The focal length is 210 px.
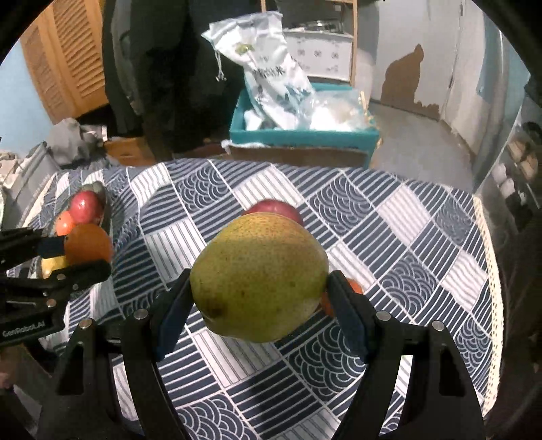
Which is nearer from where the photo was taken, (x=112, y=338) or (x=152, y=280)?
(x=112, y=338)

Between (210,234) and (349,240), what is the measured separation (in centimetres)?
18.7

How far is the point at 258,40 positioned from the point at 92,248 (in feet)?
1.833

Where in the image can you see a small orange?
(356, 288)

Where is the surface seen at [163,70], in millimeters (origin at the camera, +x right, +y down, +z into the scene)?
(-264, -400, 410)

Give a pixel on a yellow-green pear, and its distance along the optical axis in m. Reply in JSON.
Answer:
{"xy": [259, 276], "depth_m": 0.091}

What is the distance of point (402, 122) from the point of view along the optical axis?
1087 millimetres

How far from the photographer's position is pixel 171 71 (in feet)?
1.412

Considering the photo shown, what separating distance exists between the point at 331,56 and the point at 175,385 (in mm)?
825

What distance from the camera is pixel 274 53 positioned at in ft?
1.410

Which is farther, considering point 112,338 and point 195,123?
point 195,123

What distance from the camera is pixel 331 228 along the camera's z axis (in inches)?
10.62

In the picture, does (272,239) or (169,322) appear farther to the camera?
(272,239)

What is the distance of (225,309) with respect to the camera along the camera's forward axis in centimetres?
9.0

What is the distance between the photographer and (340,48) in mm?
449

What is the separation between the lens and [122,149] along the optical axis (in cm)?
80.7

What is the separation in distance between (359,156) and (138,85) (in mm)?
628

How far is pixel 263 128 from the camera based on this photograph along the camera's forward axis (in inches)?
19.92

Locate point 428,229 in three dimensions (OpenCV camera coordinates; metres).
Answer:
(0.252, 0.016, 0.243)
